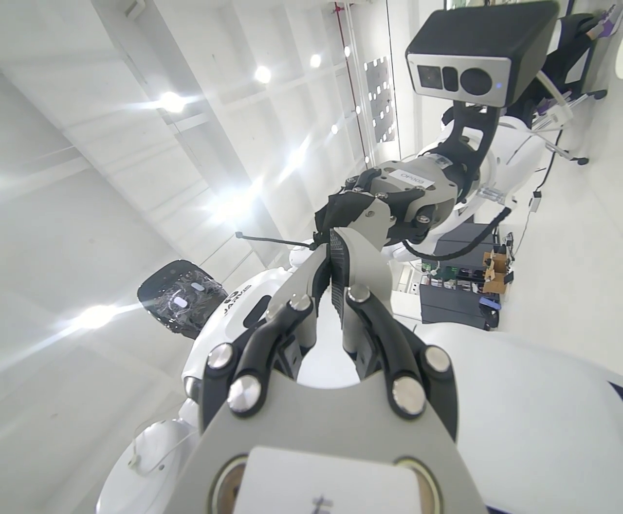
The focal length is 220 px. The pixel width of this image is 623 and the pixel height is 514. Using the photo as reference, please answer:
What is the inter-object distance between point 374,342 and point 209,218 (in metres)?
4.486

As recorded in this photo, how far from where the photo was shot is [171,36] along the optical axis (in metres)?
3.249

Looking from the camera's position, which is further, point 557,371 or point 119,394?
point 119,394

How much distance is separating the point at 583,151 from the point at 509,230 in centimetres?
221.4

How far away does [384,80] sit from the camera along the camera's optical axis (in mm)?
6085

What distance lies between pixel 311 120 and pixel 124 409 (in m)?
6.537

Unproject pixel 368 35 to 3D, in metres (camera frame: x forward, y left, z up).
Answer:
(5.668, -0.990, 5.355)

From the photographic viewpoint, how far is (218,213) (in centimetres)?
407.4

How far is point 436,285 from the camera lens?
4.416 meters

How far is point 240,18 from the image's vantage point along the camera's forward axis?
392.8 centimetres

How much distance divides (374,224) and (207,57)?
5.095 metres

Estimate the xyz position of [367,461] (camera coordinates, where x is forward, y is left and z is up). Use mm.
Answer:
(49, -8, -50)

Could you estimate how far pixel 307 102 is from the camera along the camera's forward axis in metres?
5.340

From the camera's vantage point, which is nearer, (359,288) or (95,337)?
(359,288)

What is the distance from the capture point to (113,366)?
9.878ft

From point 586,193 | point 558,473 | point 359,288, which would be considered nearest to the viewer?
point 359,288

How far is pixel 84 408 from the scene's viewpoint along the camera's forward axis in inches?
111.24

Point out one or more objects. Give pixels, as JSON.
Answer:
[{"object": "zip tie", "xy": [276, 242]}]
